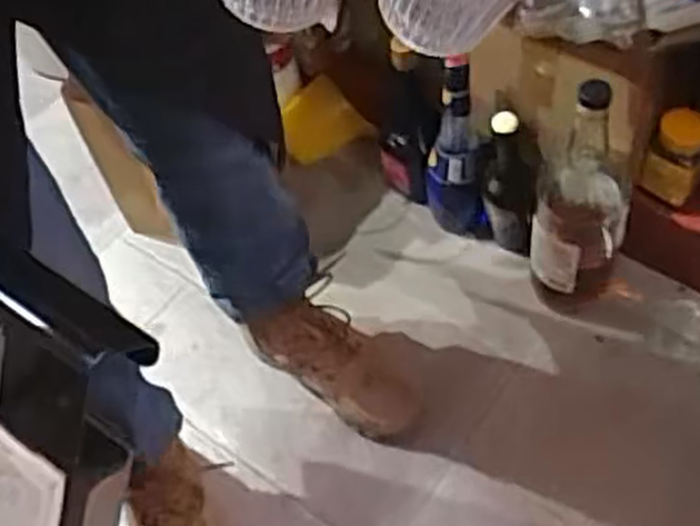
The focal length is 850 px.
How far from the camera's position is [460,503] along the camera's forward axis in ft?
3.064

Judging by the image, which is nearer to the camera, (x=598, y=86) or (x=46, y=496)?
(x=46, y=496)

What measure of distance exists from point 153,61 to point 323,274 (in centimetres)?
36.5

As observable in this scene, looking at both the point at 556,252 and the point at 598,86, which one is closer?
the point at 598,86

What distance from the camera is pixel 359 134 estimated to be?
1.194 meters

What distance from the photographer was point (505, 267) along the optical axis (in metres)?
1.084

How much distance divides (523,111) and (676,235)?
1.040 ft

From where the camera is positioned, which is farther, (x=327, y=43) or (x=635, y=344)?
(x=327, y=43)

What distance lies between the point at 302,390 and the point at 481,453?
0.732 feet

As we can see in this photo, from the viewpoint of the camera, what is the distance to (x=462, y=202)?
111.9 cm

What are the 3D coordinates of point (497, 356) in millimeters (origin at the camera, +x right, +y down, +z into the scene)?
(179, 113, 1029)

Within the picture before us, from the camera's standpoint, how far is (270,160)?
2.449ft

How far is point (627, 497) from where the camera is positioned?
916 millimetres

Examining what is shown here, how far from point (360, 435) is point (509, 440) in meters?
0.170

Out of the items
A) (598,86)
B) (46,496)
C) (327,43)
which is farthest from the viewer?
(327,43)

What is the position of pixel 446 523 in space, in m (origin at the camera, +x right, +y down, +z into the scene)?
(0.104, 0.280, 0.922)

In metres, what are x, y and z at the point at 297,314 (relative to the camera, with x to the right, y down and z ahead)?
(-0.058, 0.056, 0.955)

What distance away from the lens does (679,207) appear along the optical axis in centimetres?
98.7

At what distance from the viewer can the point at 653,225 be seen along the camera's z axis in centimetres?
113.3

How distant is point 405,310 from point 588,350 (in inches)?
9.17

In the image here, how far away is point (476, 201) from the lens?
1120 mm

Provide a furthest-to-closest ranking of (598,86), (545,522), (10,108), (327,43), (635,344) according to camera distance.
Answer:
(327,43)
(635,344)
(545,522)
(598,86)
(10,108)

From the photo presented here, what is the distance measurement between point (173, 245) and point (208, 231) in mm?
391
